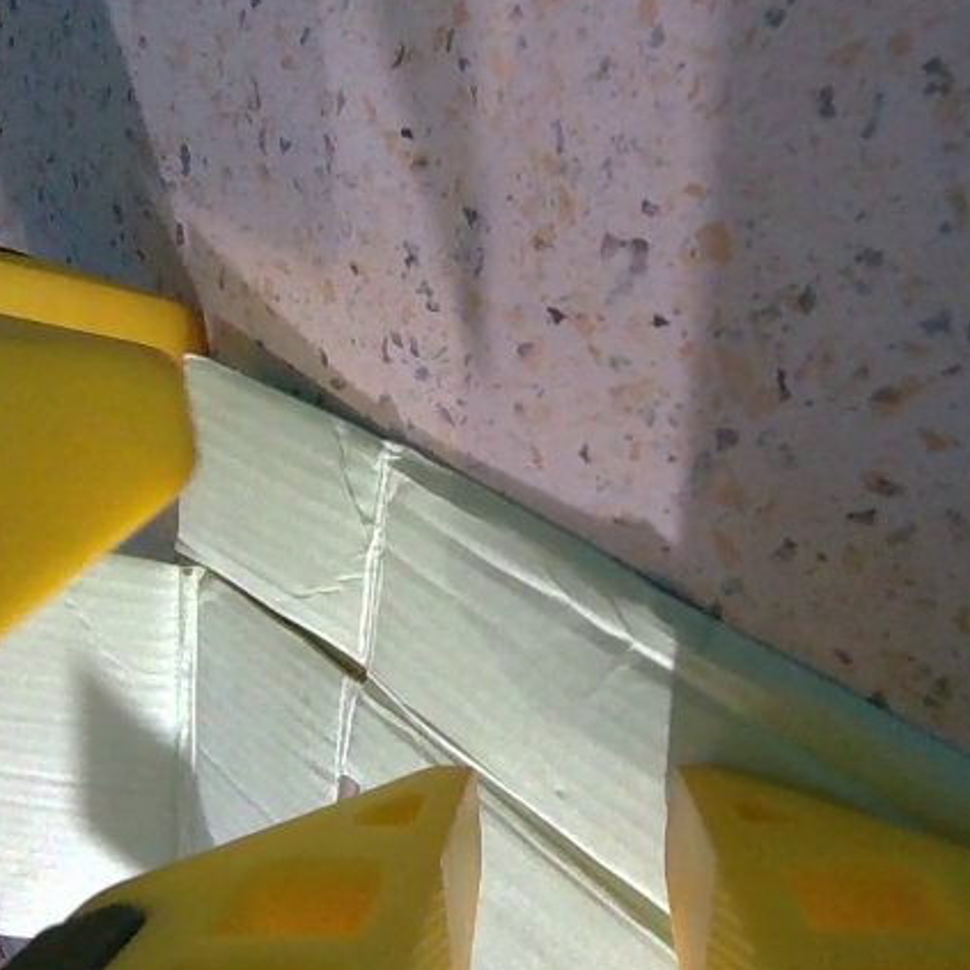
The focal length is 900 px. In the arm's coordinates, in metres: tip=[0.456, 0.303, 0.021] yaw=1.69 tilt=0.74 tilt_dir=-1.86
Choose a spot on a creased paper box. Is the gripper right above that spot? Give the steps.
Creased paper box: at (494, 608)
Where the gripper would land: (628, 775)
Gap right in the image ≈ -0.019 m
Gap up in the image ≈ 0.015 m
Image right, in the arm's axes = (cos(yaw), sin(yaw)) = (cos(1.69), sin(1.69)) = (-0.119, 0.993)
Image up, in the arm's axes = (-sin(yaw), cos(yaw)) = (-0.993, -0.119)
Move = gap right × image right + gap up × image up = -0.019 × (-0.119, 0.993) + 0.015 × (-0.993, -0.119) = (-0.013, -0.021) m
Goal = tip + move = (0.456, 0.303) + (-0.013, -0.021) = (0.443, 0.282) m
Distance to move = √((-0.013)² + (-0.021)²) = 0.025 m
Lined up (within 0.02 m)? 0.025 ≥ 0.02, so no
